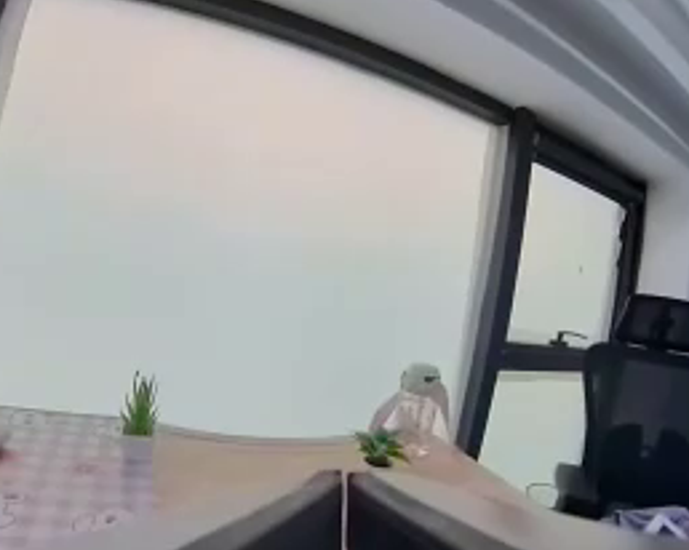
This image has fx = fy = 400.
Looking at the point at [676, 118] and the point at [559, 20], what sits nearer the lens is the point at [559, 20].
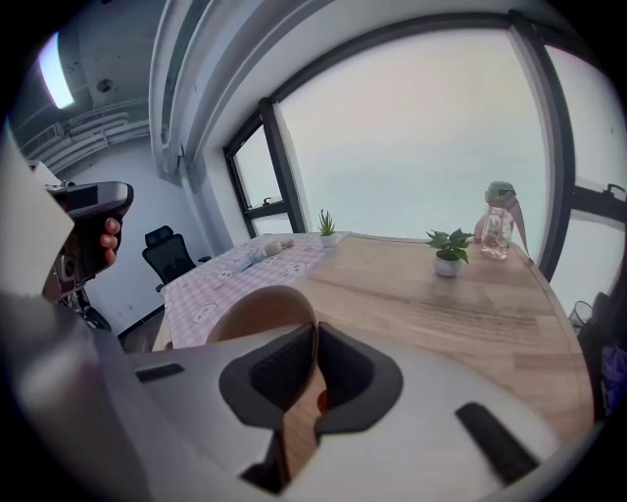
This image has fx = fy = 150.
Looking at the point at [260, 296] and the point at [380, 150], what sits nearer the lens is the point at [260, 296].
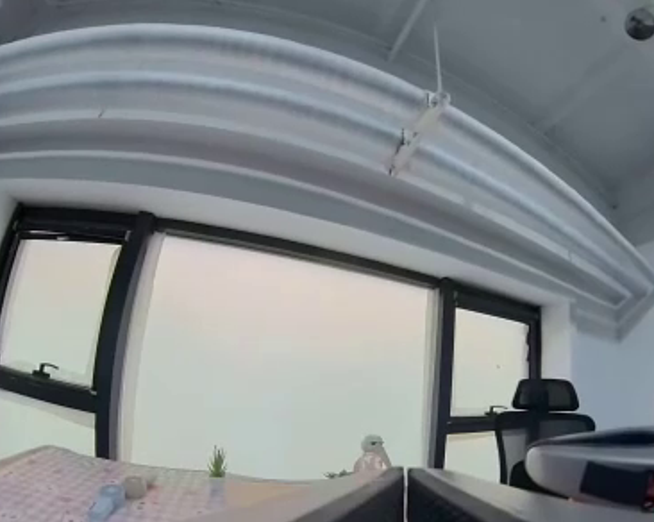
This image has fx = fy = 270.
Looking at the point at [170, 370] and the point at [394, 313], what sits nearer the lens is the point at [170, 370].
